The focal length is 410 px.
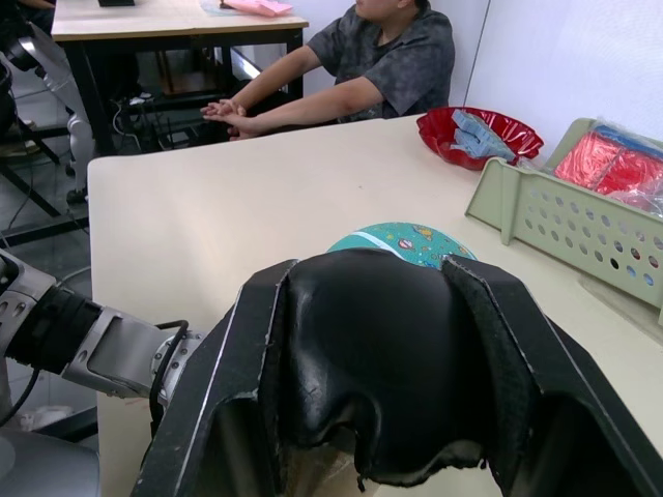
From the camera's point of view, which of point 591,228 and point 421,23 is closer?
point 591,228

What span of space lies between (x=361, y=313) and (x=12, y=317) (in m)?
0.317

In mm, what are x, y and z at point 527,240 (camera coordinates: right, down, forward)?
(275, -6, 569)

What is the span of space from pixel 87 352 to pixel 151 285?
0.191 meters

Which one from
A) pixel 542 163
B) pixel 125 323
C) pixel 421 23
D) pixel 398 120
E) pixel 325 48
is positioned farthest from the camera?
pixel 325 48

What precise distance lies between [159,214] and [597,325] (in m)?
0.604

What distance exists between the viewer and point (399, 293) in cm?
7.4

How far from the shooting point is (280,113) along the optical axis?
111.7 cm

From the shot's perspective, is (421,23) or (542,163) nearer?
(542,163)

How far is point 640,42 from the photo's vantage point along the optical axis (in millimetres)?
681

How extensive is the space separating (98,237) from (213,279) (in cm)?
19.0

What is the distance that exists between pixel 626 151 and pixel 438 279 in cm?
68.3

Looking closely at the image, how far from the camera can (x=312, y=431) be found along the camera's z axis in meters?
0.062

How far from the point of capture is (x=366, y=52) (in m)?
1.326

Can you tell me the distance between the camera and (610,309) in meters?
0.494

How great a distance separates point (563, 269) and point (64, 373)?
1.889 feet

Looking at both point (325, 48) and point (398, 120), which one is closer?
point (398, 120)

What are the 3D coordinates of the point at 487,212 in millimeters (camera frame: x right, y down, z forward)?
(230, -48, 603)

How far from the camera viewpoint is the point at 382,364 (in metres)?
0.065

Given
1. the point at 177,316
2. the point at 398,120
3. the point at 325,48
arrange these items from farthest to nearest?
the point at 325,48, the point at 398,120, the point at 177,316

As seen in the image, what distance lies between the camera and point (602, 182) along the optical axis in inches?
23.96

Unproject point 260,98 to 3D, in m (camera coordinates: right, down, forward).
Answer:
(-0.239, -0.475, 1.304)

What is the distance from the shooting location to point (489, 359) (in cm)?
6.8
